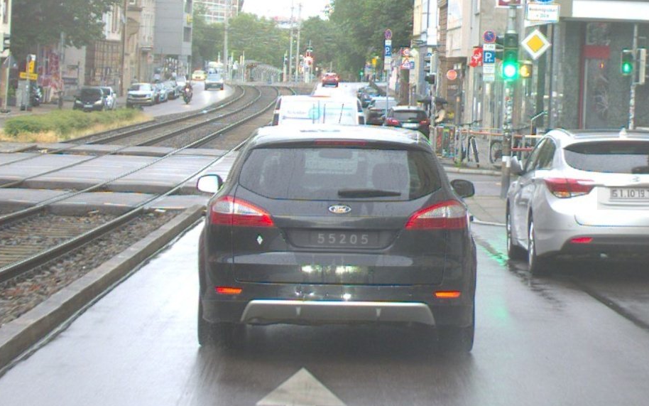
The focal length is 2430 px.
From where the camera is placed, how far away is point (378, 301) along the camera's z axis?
14.6m

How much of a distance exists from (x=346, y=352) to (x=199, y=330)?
97 centimetres

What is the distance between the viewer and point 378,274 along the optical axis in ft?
48.2

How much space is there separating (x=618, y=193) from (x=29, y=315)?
24.3 feet

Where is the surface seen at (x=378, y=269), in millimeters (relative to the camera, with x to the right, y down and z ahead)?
(325, 399, 14636)

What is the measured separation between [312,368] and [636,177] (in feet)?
28.9

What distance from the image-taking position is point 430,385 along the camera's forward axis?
1426 centimetres

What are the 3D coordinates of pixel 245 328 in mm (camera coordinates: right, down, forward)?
(-481, 755, 14830)

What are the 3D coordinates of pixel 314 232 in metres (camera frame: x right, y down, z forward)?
(-0.06, 0.18, 14.74)

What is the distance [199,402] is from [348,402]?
953mm

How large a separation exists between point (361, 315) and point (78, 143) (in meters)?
59.7

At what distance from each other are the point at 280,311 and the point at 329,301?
0.31m

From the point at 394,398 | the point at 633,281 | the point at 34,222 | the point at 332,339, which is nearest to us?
the point at 394,398

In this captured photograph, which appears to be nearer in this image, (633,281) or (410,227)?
(410,227)

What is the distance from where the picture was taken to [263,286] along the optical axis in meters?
14.7

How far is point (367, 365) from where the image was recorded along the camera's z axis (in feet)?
50.0

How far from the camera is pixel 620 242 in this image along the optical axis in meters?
23.4

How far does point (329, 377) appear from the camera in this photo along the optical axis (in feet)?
48.8

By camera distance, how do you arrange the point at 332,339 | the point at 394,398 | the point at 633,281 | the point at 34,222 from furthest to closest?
the point at 34,222 → the point at 633,281 → the point at 332,339 → the point at 394,398

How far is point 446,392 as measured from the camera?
14162 mm

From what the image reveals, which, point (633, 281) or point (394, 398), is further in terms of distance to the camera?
point (633, 281)

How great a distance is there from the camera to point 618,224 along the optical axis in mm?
23378
